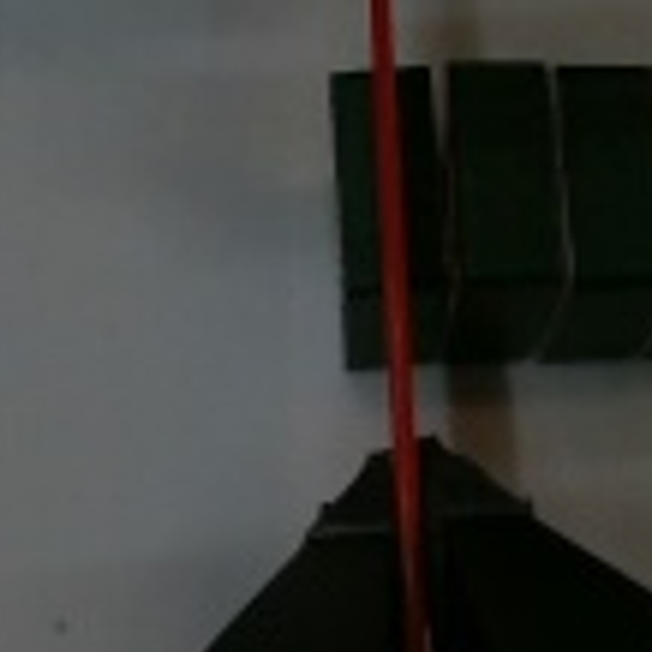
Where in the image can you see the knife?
(391, 170)

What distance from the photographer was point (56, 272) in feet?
0.649

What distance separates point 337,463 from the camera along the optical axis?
0.180 metres

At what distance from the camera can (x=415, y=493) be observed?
11.5 centimetres

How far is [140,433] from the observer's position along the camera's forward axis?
186 millimetres

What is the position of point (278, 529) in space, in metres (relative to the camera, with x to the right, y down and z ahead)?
(-0.009, 0.029, 0.178)

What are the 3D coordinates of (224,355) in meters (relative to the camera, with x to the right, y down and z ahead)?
(-0.020, 0.005, 0.189)

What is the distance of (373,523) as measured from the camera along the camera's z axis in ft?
0.367

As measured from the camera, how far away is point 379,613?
0.094 meters

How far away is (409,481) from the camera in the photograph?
4.53 inches

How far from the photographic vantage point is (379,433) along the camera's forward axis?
182 mm

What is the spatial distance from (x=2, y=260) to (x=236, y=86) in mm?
57

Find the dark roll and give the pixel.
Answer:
(577, 218)
